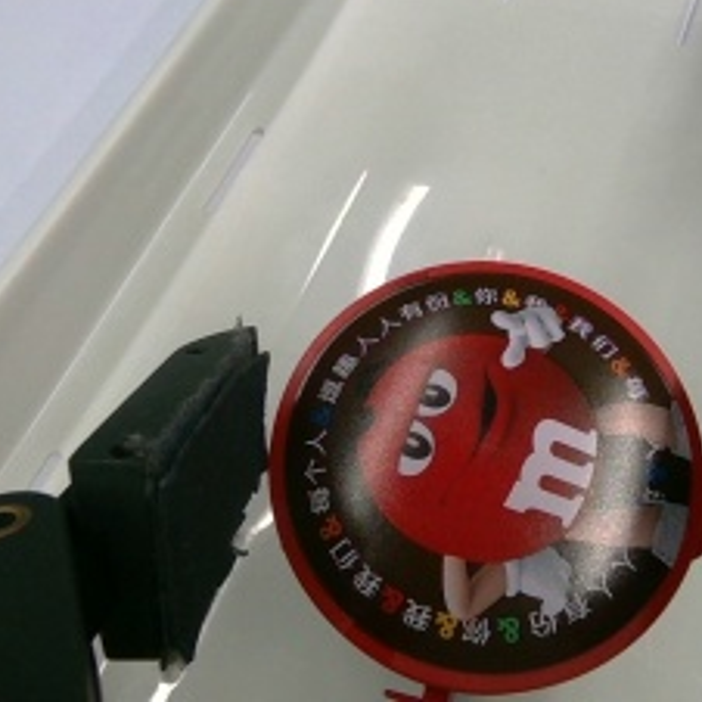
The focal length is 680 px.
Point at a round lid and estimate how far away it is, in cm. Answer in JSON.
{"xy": [495, 479], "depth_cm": 9.6}
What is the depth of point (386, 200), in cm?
21.1
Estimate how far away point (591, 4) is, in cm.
24.1
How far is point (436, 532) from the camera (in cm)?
9.3
